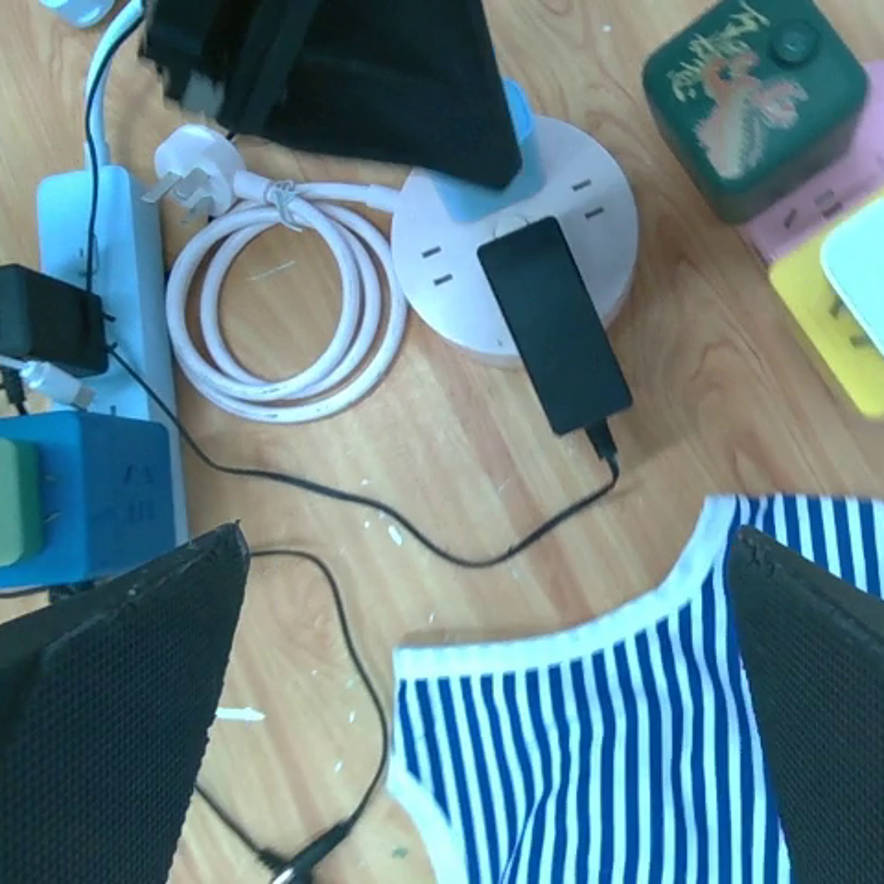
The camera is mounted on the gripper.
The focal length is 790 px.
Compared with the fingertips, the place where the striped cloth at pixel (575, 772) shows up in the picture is lower.
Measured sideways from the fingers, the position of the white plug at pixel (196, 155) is 12.8 cm to the left.
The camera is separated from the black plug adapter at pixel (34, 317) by 29.0 cm.
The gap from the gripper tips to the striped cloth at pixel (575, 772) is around 20.3 cm.
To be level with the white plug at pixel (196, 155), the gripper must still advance 21.9 cm.
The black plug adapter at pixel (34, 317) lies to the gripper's left.
